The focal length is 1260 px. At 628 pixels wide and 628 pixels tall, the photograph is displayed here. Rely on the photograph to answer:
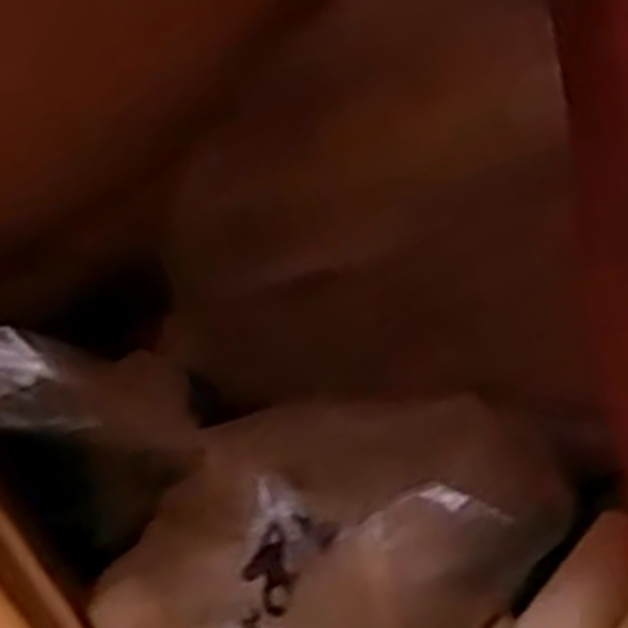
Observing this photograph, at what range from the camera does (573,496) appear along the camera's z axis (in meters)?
0.31

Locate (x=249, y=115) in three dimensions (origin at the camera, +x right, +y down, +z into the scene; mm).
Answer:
(-19, -61, 400)

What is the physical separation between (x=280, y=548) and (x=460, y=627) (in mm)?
50

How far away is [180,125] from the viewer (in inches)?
15.92

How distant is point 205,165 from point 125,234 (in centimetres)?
3.5

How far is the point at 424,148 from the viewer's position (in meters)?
0.38

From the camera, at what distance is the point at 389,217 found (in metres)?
0.39

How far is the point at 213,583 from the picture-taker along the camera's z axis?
36.0cm

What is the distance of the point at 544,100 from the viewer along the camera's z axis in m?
0.35

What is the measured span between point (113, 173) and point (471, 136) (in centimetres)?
11.7

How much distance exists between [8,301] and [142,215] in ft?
0.17

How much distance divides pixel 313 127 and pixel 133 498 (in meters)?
0.13

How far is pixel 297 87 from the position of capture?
0.39m

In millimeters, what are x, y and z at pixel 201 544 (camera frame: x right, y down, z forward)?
(-32, 66, 361)

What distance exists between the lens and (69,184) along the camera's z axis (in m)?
0.41

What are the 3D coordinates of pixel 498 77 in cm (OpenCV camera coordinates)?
(5.3, -6.7, 36.0)

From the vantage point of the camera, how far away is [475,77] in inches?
14.32
